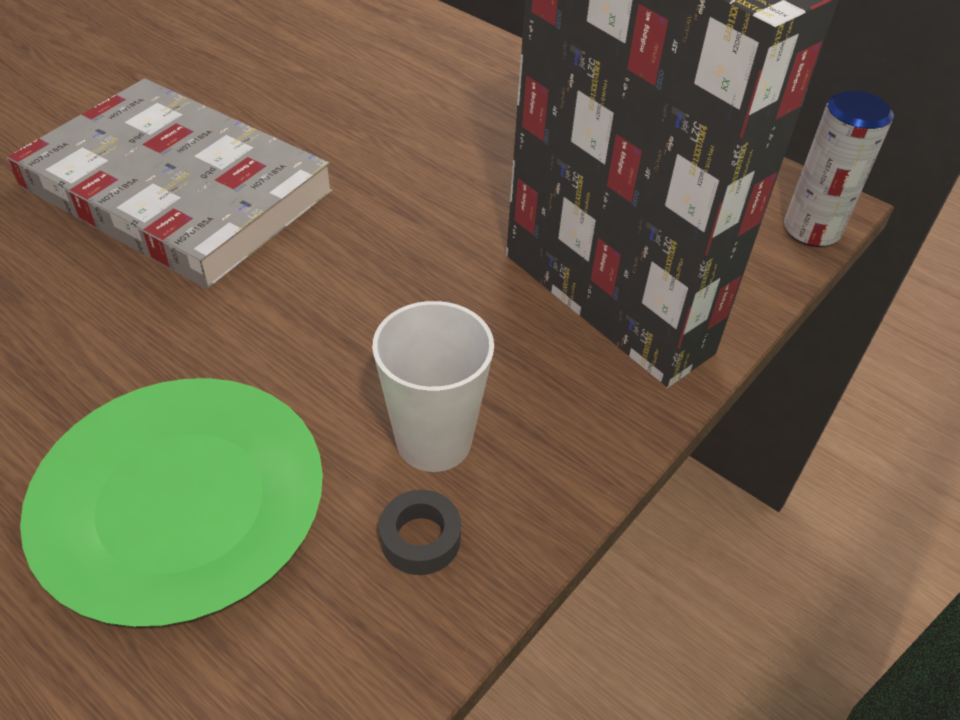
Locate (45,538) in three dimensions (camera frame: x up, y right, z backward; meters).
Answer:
(-0.116, -0.282, -0.581)

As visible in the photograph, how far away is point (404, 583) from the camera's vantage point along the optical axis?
1.917 ft

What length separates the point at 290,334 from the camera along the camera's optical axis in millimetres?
727

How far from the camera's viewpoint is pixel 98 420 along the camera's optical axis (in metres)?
0.644

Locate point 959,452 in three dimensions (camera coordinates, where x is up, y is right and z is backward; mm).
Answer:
(-179, 928, -1733)

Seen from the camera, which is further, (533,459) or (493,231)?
(493,231)

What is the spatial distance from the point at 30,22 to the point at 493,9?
668 mm

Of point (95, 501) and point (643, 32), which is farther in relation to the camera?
point (95, 501)

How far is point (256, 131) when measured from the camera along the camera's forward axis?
2.810 feet

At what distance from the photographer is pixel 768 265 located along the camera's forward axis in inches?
31.61

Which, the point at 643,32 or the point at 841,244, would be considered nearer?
the point at 643,32

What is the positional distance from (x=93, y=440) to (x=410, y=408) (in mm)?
238

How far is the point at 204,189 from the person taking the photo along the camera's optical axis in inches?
31.32

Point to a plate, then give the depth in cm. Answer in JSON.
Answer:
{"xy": [171, 502], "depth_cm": 61.4}

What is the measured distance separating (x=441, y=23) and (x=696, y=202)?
0.602 meters

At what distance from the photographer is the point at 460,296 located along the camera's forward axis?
763 mm

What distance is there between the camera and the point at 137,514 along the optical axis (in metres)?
0.607

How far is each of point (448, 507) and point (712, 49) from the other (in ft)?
1.081
